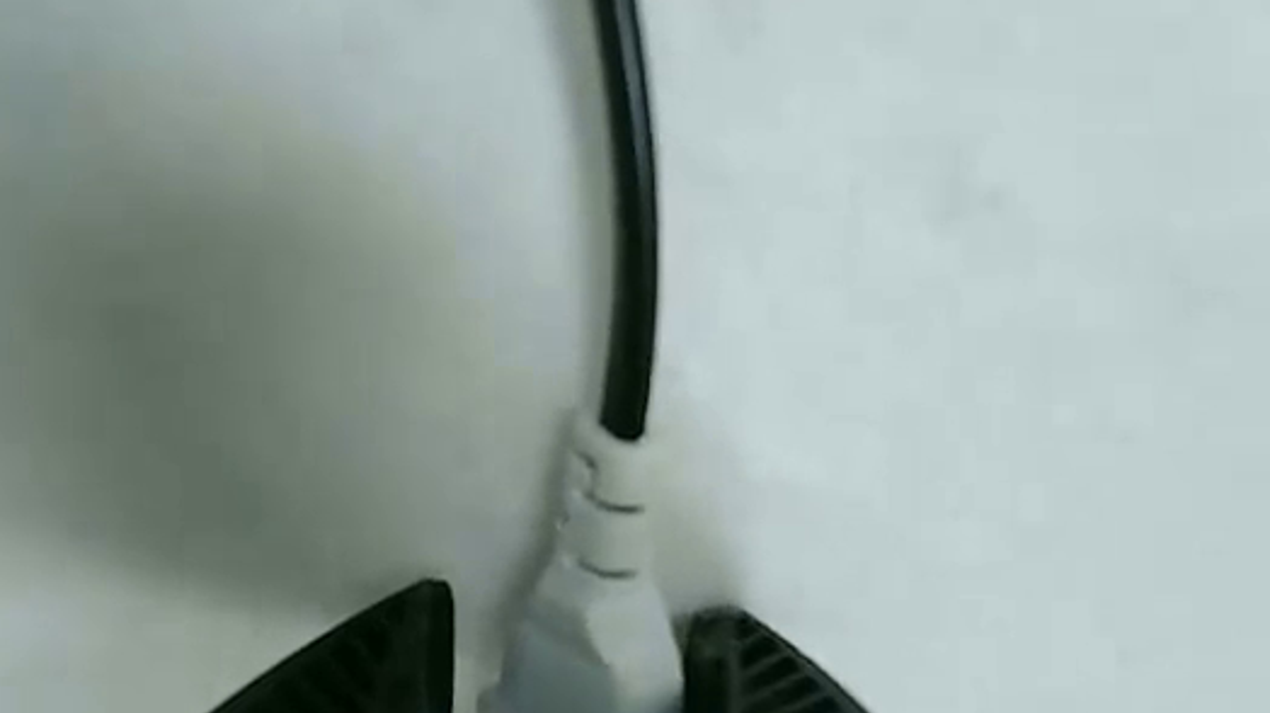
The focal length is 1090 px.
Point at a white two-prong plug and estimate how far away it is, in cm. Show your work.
Location: (582, 706)
Opposite edges: (500, 680), (677, 650)
Size in pixels = sqrt((677 - 500)**2 + (680 - 650)**2) = 180 px
Actual size ~ 2.2 cm
Distance from the camera = focal length * actual size / size in pixels = 1090 * 2.2 / 180 = 13.3 cm
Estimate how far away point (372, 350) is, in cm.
11.2
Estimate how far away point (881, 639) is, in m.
0.13
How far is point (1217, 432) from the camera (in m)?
0.11
